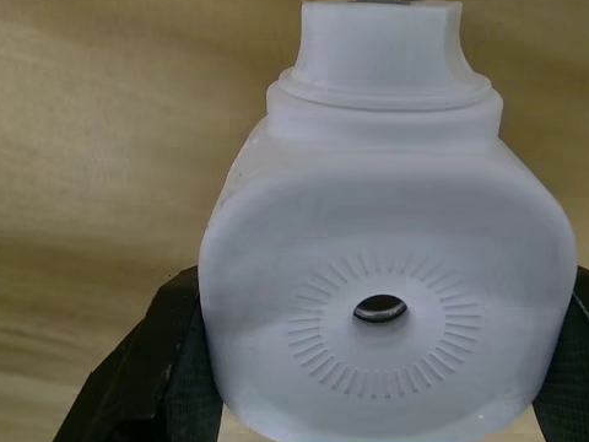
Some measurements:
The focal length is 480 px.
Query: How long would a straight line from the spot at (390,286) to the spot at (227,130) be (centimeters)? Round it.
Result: 5cm
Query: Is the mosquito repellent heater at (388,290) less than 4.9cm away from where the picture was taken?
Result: no
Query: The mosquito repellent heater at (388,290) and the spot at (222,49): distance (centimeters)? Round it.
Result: 6cm
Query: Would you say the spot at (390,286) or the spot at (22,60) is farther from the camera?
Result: the spot at (22,60)
